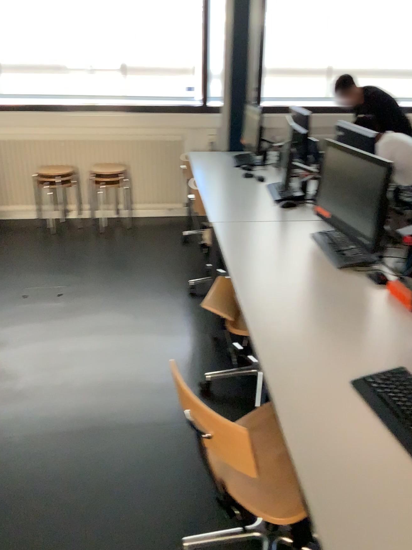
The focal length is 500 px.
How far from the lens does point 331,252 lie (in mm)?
2374

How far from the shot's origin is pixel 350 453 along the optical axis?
119cm

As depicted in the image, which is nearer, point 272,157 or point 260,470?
point 260,470

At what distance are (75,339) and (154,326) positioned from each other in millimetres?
483

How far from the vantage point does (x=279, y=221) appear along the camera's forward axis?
2.83 m

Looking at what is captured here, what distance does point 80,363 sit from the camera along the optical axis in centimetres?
278

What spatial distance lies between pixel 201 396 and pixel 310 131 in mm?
2900

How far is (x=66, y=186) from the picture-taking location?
4804 millimetres

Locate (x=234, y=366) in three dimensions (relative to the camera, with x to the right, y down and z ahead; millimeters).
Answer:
(159, 502, 2792)

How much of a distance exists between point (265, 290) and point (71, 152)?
350cm

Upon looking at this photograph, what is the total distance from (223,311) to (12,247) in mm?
2644

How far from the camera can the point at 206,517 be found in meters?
1.88

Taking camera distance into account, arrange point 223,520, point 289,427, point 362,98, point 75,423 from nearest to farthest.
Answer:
1. point 289,427
2. point 223,520
3. point 75,423
4. point 362,98

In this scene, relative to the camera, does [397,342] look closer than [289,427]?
No

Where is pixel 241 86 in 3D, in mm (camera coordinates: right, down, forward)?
(334, -1755, 4642)

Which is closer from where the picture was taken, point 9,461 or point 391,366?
point 391,366

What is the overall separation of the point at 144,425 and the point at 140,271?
1.79m

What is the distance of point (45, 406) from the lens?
8.03ft

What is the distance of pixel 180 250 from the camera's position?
4399mm

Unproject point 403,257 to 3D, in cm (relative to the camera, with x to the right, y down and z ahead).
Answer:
(89, -8, 226)

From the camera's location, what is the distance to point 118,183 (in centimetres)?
481

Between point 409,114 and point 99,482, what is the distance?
3802mm

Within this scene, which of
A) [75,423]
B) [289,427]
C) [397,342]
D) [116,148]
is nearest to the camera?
[289,427]
